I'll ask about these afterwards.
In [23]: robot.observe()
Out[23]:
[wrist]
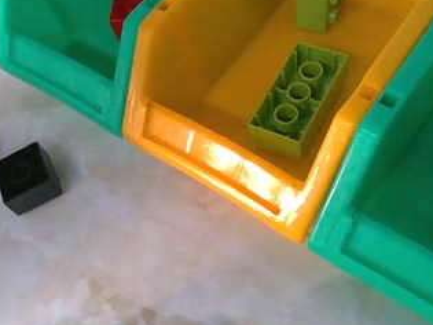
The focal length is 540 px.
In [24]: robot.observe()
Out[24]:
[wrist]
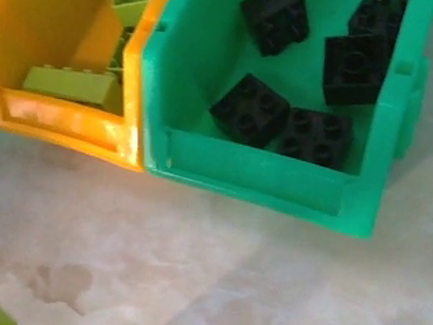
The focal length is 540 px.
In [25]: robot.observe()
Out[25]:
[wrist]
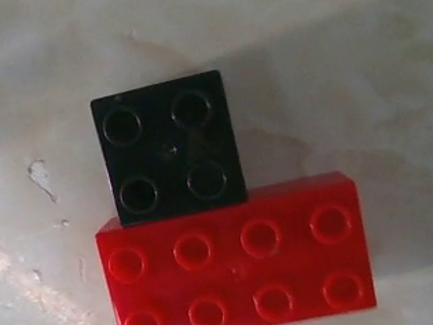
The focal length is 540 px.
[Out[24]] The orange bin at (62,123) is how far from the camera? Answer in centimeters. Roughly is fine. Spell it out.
Thirty-one centimetres.
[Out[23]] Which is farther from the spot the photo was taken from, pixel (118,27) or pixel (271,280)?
Pixel (118,27).
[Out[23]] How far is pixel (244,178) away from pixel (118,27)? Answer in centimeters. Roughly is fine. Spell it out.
Sixteen centimetres.
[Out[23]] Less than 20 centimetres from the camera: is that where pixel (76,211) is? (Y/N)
N.
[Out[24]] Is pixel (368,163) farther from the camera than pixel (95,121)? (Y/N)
N.
